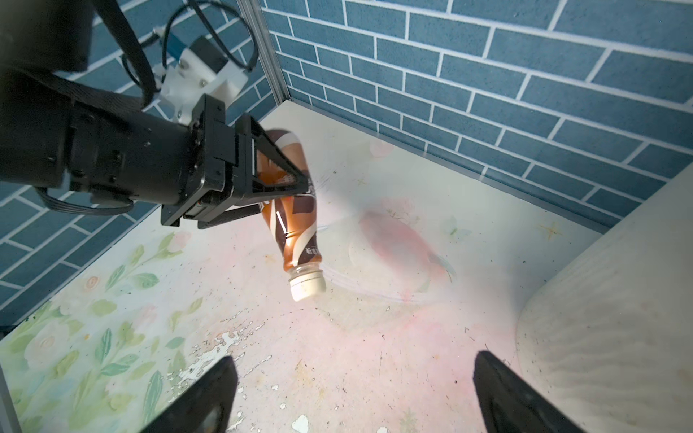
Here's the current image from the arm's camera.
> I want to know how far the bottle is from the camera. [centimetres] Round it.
about 24 cm
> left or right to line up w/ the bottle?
left
